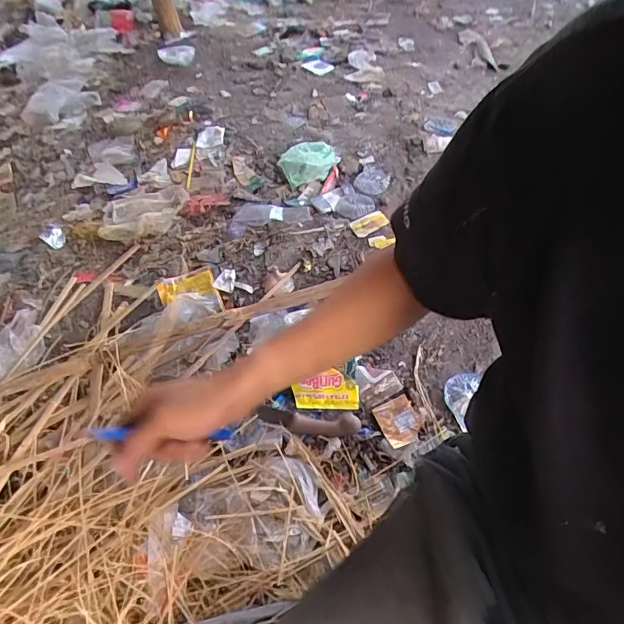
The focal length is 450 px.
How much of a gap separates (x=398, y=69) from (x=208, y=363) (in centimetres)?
128.5

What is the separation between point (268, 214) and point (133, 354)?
1.561 feet

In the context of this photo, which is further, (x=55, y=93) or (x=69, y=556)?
(x=55, y=93)

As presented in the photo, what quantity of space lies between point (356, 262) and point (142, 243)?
52.9cm

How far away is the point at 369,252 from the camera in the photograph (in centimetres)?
103.6

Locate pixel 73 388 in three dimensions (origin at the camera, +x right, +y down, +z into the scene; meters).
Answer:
(-0.487, 0.156, 0.918)

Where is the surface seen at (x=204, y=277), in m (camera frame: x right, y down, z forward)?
(-0.251, -0.080, 1.047)

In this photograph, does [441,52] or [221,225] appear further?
[441,52]

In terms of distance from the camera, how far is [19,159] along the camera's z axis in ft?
4.43

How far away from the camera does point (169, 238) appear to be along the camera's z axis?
112.8cm

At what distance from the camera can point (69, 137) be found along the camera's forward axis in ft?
4.54

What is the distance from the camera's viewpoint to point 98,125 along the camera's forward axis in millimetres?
1399

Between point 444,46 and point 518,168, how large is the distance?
1687 millimetres

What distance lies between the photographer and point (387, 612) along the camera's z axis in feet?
1.05

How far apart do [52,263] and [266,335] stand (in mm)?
573

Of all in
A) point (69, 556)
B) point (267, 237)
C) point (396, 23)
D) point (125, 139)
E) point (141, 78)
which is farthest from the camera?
point (396, 23)

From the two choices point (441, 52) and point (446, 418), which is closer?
point (446, 418)

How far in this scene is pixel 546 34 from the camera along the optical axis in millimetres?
1623

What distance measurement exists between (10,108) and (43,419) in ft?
3.83

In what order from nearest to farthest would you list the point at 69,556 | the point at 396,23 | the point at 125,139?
the point at 69,556, the point at 125,139, the point at 396,23

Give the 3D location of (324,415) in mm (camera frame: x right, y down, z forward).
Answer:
(24, 197, 853)

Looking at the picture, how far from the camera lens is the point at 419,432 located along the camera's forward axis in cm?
82.1

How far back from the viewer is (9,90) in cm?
154.7
